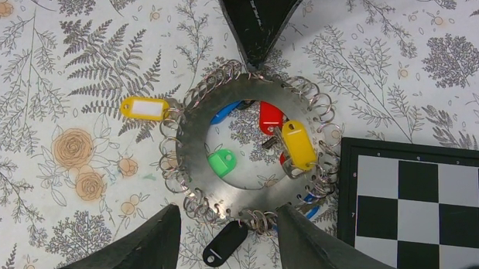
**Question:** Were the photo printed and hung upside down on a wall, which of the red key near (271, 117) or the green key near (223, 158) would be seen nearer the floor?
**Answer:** The red key

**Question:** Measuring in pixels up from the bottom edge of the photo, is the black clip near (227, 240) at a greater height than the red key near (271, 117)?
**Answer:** No

